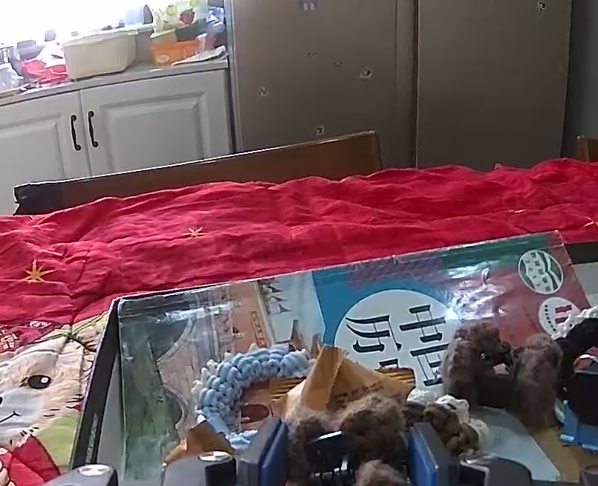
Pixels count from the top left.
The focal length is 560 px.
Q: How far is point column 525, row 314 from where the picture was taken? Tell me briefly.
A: From the viewpoint of this photo, point column 525, row 314 is 0.285 m away.
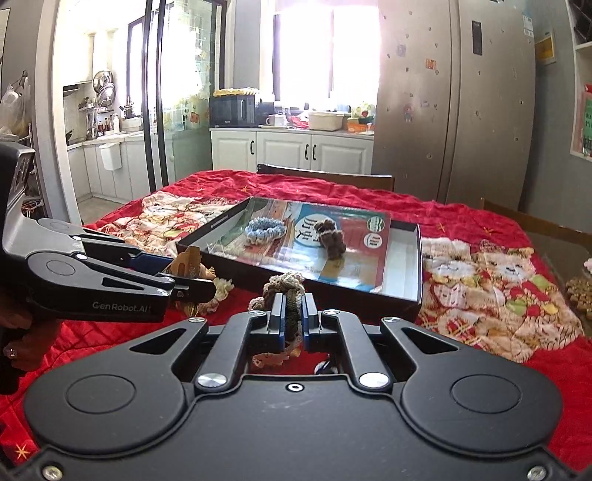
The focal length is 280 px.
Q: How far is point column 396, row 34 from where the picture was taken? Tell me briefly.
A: From the viewpoint of this photo, point column 396, row 34 is 1.071 m away.
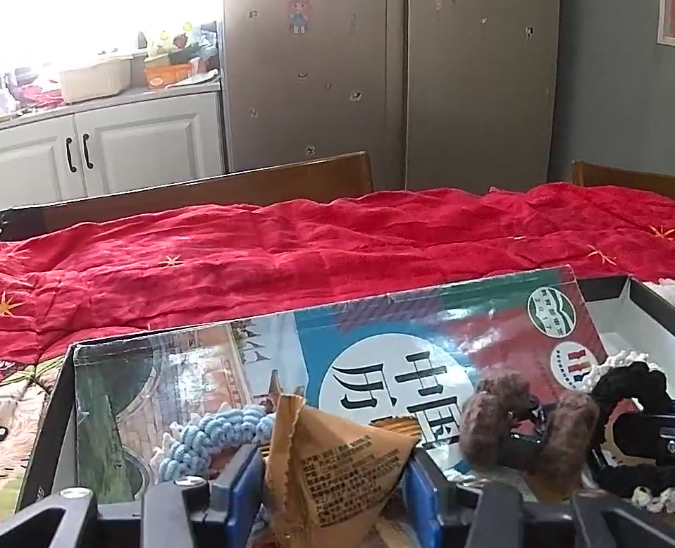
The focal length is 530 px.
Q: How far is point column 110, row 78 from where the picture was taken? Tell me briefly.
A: From the viewpoint of this photo, point column 110, row 78 is 1.493 m away.
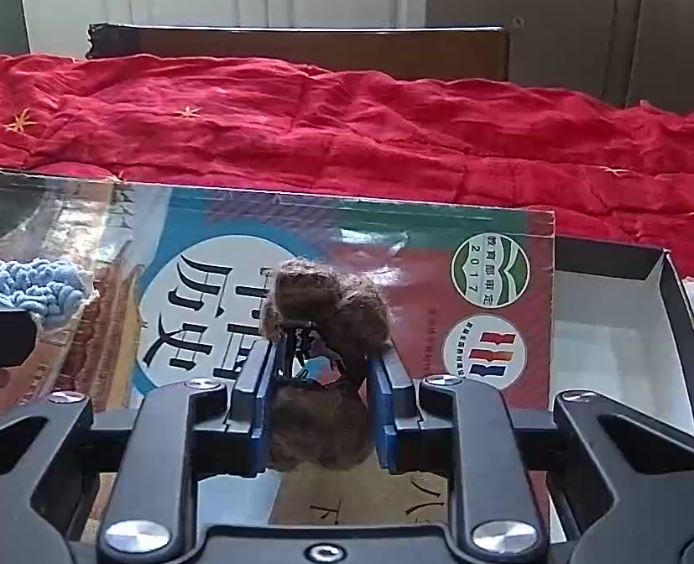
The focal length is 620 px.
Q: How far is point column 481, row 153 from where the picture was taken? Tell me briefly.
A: From the viewpoint of this photo, point column 481, row 153 is 0.380 m away.
